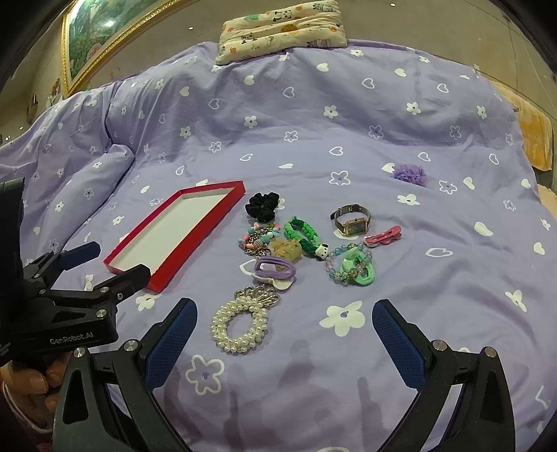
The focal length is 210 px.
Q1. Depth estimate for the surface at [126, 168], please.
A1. 710 millimeters

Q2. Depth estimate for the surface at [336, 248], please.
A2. 276 millimeters

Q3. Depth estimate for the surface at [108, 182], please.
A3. 628 millimeters

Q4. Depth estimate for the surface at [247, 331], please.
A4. 192 millimeters

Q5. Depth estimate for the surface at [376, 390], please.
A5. 128 millimeters

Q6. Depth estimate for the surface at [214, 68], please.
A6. 526 millimeters

